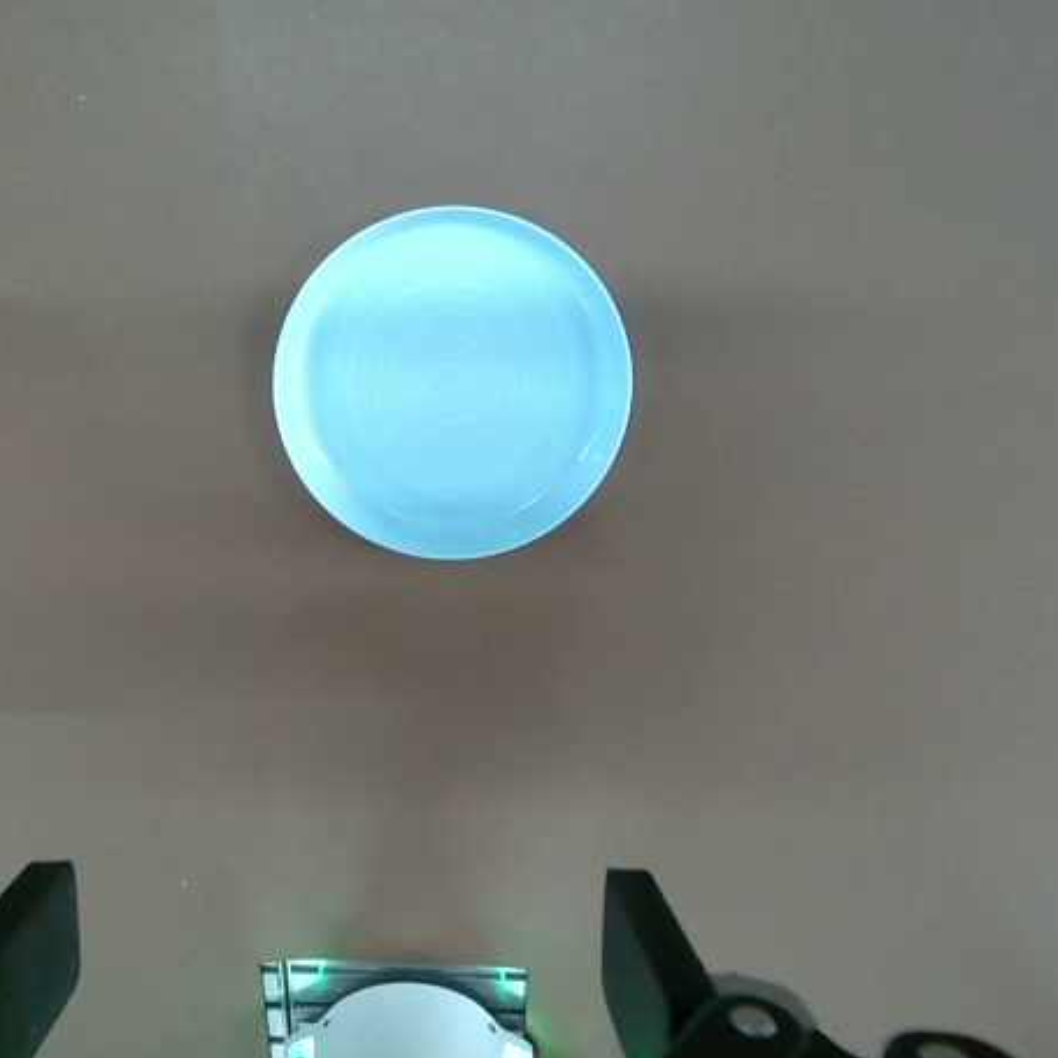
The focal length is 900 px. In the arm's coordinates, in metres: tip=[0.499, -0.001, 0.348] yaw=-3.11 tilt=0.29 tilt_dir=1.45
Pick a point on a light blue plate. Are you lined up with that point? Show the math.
Light blue plate: pixel (452, 384)
Going straight down, the gripper lands at: (410, 418)
Error right in the image ~ 0.023 m
Error up in the image ~ 0.018 m
Image right, in the arm's axes = (cos(yaw), sin(yaw)) = (cos(-3.11), sin(-3.11)) = (-1.000, -0.032)
Image up, in the arm's axes = (-sin(yaw), cos(yaw)) = (0.032, -1.000)
Move = error right * image right + error up * image up = 0.023 * (-1.000, -0.032) + 0.018 * (0.032, -1.000) = (-0.022, -0.019) m
Target = tip + move = (0.499, -0.001) + (-0.022, -0.019) = (0.477, -0.020) m
Length of the move = sqrt((-0.022)**2 + (-0.019)**2) = 0.029 m
Lined up (within 0.02 m)? 0.029 >= 0.02, so no
